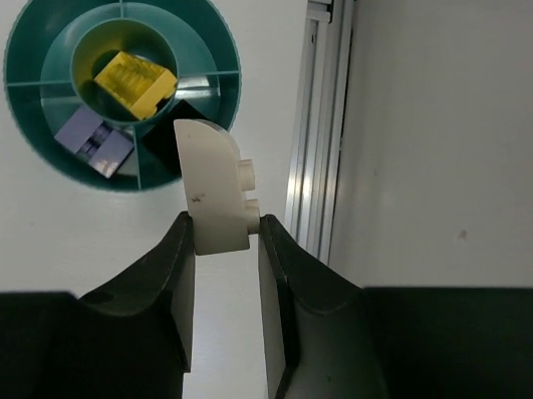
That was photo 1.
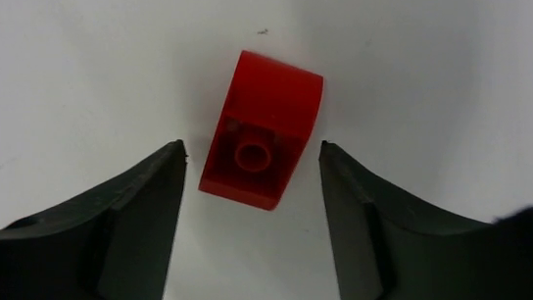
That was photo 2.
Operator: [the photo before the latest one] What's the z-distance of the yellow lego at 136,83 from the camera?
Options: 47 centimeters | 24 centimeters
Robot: 24 centimeters
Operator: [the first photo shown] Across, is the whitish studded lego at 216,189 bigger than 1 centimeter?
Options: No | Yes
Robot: Yes
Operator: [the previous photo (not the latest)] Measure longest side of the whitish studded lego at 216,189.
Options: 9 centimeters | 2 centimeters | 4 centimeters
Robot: 4 centimeters
